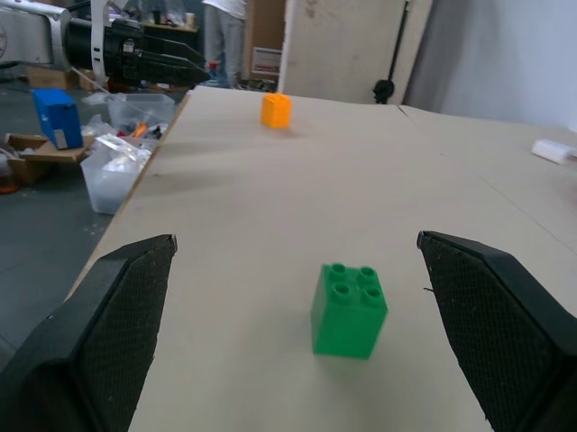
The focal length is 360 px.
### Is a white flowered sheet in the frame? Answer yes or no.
no

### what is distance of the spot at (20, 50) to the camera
I'd say 0.300 meters.

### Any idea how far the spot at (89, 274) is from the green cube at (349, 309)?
The distance is about 0.128 meters.

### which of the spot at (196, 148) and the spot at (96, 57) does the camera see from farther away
The more distant is the spot at (196, 148).

